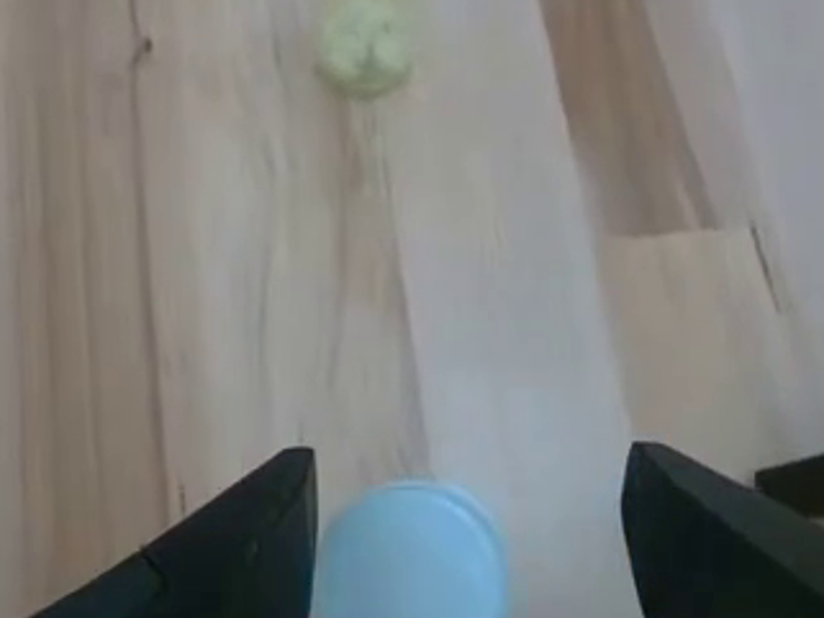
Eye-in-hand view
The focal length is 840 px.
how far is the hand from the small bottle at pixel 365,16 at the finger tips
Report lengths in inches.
4.3 in in a straight line.
